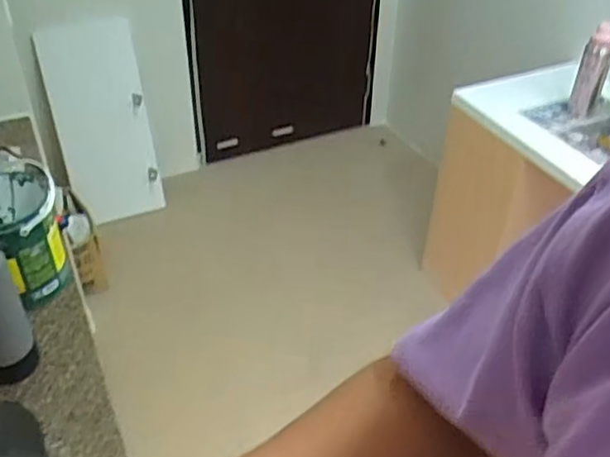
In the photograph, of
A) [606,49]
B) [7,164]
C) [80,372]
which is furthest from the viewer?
[606,49]

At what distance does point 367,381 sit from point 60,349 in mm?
824

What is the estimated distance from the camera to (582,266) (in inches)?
9.78

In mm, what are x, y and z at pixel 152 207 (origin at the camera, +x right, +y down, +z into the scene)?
(-616, -84, 2613)

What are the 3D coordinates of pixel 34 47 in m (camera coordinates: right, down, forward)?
(-0.883, -0.591, 2.086)

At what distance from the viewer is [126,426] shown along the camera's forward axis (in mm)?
2325

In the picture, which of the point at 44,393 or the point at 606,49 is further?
the point at 606,49

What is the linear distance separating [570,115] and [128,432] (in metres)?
1.794

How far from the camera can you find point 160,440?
2369 mm

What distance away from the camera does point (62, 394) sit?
1.017 meters

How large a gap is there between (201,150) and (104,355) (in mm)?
922

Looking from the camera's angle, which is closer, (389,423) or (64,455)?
(389,423)

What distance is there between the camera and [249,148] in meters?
2.933

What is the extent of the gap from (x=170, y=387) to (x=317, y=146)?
3.774 feet

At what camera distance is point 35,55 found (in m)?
2.133

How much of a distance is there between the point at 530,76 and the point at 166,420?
1.696 metres

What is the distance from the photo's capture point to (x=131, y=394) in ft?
7.690

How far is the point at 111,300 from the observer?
2289 mm

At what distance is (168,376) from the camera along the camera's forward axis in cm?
244.1

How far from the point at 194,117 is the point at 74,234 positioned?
745 millimetres

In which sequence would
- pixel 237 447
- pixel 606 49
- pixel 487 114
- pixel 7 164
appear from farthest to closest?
pixel 237 447, pixel 487 114, pixel 606 49, pixel 7 164

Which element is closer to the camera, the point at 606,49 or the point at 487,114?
the point at 606,49

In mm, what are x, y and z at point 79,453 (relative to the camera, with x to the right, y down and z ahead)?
(-330, 329, 944)
